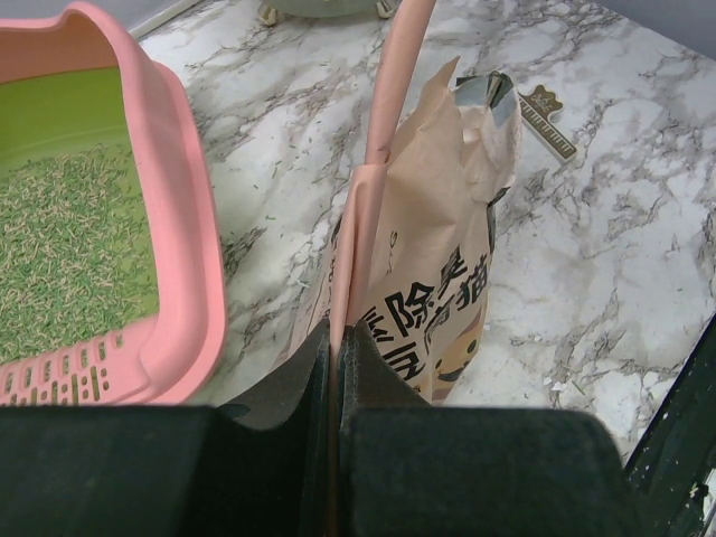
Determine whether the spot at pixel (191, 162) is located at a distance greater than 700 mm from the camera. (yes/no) no
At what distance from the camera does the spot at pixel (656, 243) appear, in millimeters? 436 mm
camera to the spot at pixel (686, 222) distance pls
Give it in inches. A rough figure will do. 18 in
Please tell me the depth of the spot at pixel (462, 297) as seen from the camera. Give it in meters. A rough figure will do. 0.22 m
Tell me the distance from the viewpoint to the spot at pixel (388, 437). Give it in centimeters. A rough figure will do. 3 cm
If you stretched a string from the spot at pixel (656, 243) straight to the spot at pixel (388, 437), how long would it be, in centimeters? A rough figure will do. 50 cm
